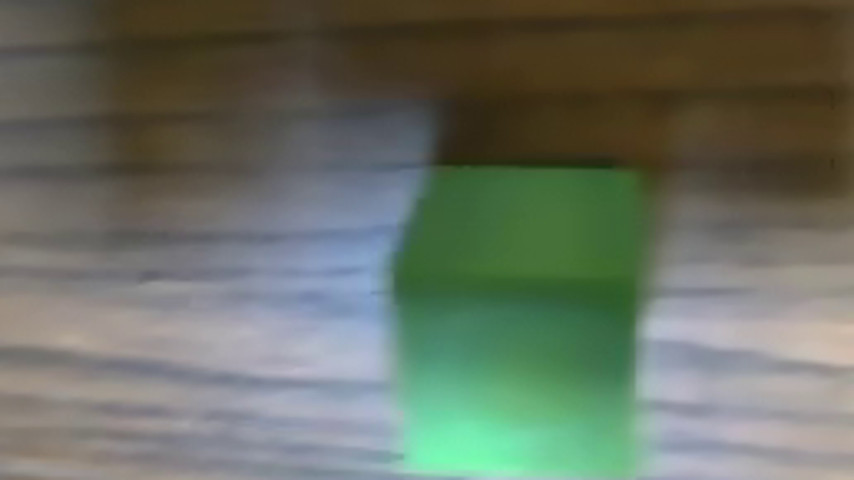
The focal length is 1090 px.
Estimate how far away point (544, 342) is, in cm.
11.3
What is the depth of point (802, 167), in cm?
13.3
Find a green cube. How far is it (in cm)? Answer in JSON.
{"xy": [524, 322], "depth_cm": 11.2}
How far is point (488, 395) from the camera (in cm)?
11.7
